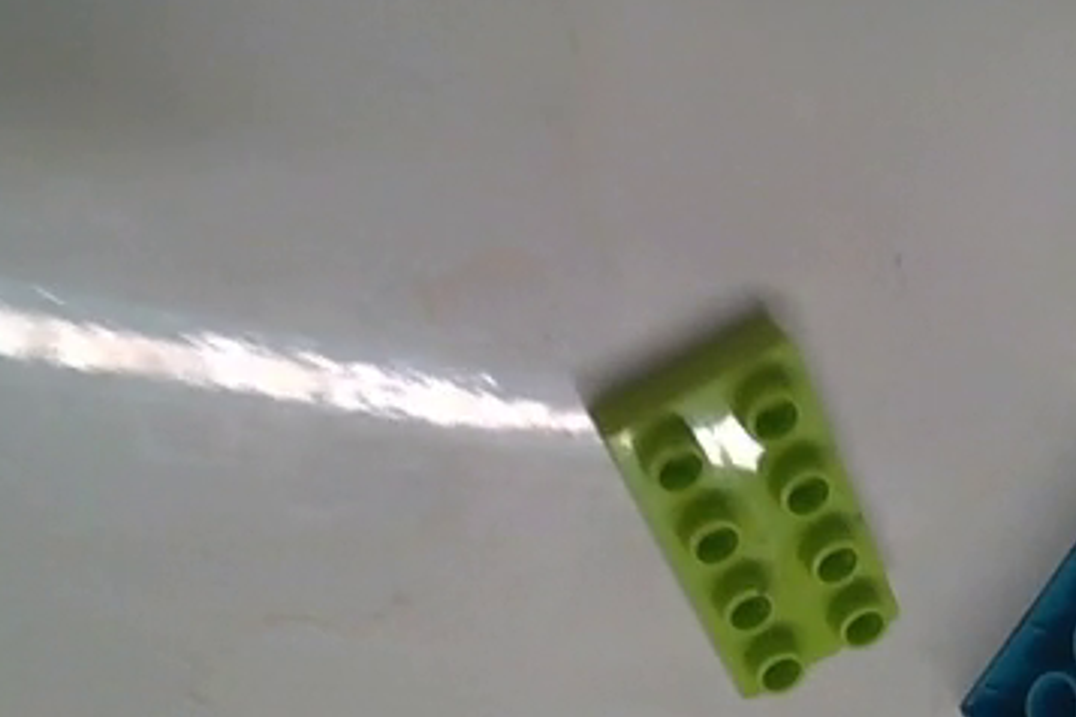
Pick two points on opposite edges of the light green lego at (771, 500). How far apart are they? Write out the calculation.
Physical span ≈ 3.1 cm
Edges: (666, 557), (839, 464)
Span in pixels = √((839 - 666)² + (557 - 464)²) = 196 px
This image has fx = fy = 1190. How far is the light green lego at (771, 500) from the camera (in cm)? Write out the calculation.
Depth = focal length · physical span / span in pixels = 1190 · 3.1 / 196 = 18.8 cm
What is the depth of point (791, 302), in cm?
18.3
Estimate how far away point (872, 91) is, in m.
0.171
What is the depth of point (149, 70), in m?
0.141
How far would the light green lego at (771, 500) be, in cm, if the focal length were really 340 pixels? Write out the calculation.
Depth = focal length · physical span / span in pixels = 340 · 3.1 / 196 = 5.4 cm
